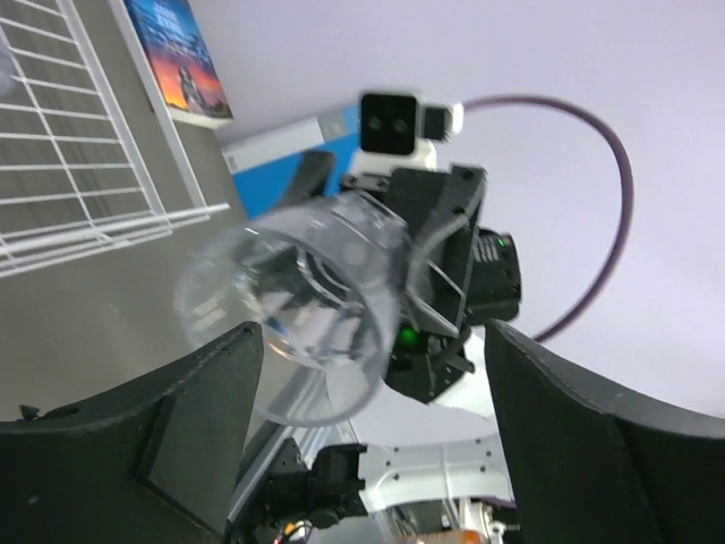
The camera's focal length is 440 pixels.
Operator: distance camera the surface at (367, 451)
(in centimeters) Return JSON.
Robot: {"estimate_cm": 55.6}
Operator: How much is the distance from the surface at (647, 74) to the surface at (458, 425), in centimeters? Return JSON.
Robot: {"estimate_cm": 68.0}
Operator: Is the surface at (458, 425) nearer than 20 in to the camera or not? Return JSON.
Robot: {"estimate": false}
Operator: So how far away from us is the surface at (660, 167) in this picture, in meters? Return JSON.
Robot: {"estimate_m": 0.677}
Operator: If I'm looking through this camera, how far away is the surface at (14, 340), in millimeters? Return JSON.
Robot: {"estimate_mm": 358}
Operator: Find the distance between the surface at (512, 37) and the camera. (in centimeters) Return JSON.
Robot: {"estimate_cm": 66.6}
